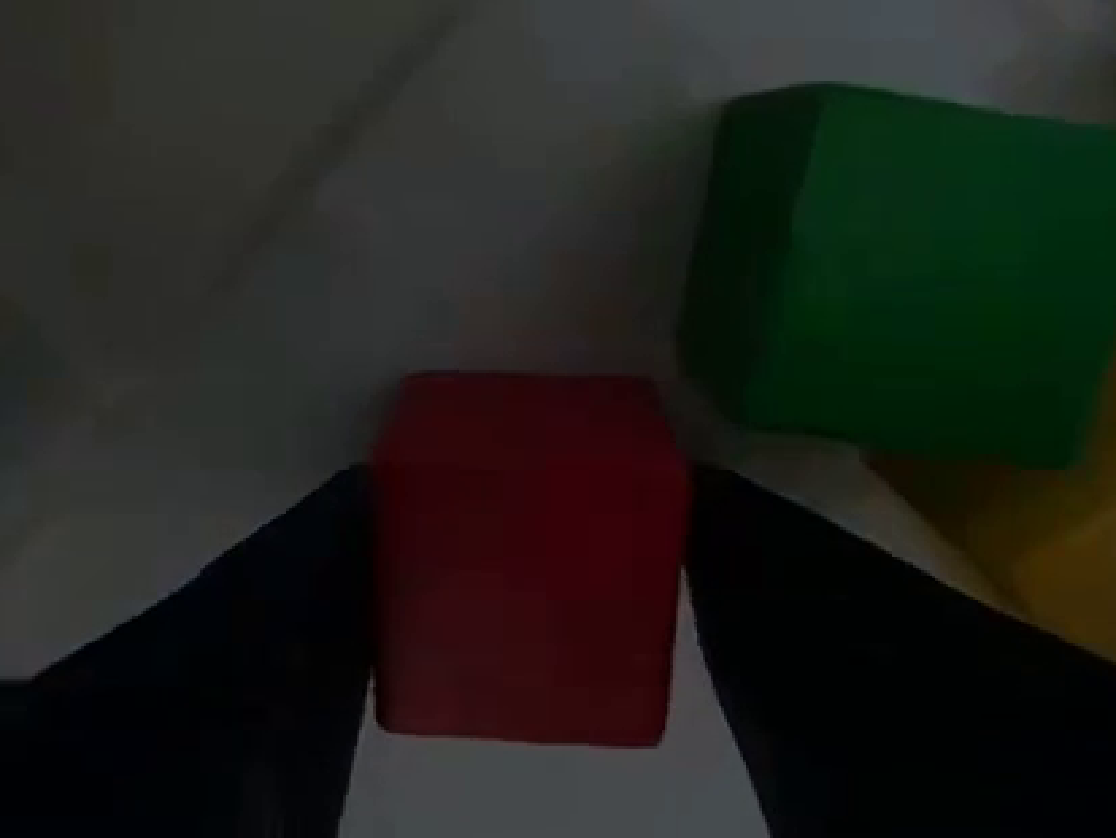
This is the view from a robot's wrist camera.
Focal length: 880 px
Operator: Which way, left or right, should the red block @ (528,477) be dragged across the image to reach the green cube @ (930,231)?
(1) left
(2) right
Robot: (2) right
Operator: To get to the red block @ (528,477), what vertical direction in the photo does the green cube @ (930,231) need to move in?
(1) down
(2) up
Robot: (1) down
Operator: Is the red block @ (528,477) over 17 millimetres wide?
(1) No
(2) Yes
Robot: (2) Yes
